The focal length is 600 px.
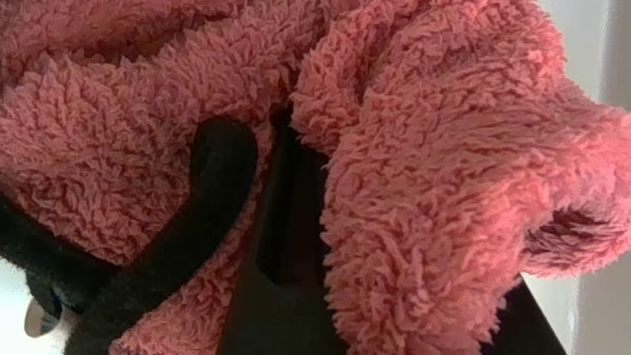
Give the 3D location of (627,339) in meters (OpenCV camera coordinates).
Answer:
(0.085, 0.044, 0.167)

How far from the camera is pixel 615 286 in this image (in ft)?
0.543

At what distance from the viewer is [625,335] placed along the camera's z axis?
0.548 ft

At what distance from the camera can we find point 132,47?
10.9 centimetres

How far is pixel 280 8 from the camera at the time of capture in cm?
10.8

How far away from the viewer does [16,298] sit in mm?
119

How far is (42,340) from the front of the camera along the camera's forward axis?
0.407ft

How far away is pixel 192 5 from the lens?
108mm

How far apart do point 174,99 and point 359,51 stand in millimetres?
34

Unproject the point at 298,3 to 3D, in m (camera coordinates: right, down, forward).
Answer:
(-0.003, -0.032, 0.108)

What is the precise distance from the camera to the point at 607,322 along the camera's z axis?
0.171m

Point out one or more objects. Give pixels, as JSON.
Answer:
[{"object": "towel", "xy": [425, 97]}]
